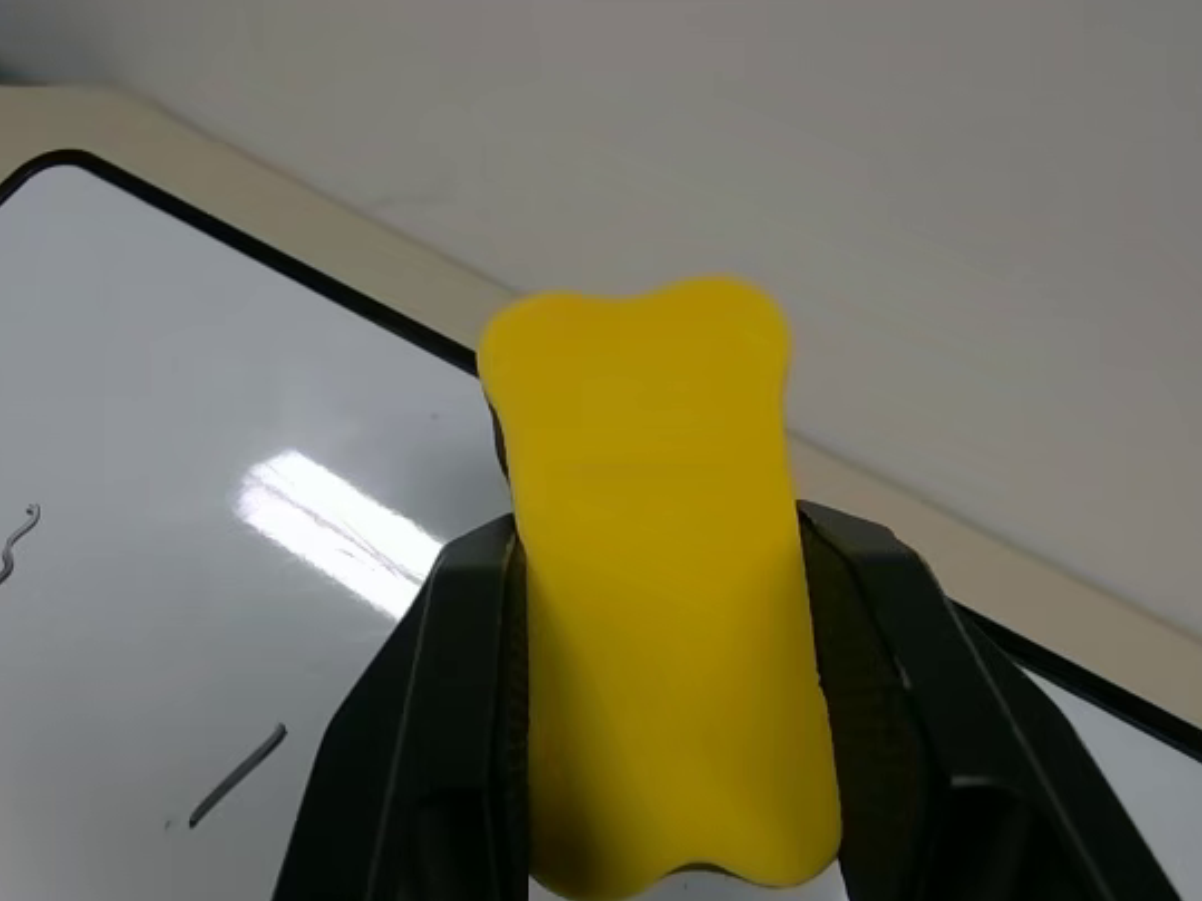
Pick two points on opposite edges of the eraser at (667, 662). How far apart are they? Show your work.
True size ≈ 6.1 cm
Endpoints: (628, 297), (690, 867)
Size in pixels = √((690 − 628)² + (867 − 297)²) = 573 px
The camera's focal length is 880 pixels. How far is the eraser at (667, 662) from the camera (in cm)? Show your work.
Distance = focal length × true size ÷ size in pixels = 880 × 6.1 ÷ 573 = 9.4 cm
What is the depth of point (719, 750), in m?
0.084
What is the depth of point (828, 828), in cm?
8.1
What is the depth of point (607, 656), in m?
0.087
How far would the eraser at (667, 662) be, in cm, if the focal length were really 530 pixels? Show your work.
Distance = focal length × true size ÷ size in pixels = 530 × 6.1 ÷ 573 = 5.6 cm
